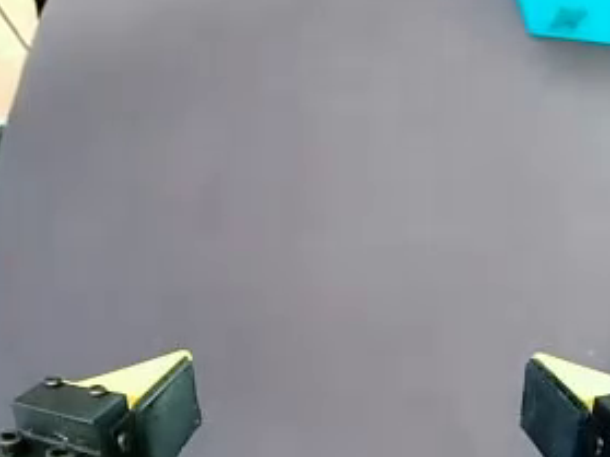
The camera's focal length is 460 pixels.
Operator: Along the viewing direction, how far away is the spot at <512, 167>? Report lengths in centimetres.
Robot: approx. 43.5 centimetres
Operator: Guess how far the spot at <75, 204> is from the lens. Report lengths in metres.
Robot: approx. 0.442 metres
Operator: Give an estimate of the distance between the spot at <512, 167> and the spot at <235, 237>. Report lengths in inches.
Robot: approx. 11.3 inches
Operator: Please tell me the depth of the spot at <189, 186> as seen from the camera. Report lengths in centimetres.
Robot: approx. 44.2 centimetres
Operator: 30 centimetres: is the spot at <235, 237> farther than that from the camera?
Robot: yes
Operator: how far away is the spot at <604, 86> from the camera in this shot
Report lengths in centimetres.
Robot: approx. 45.8 centimetres
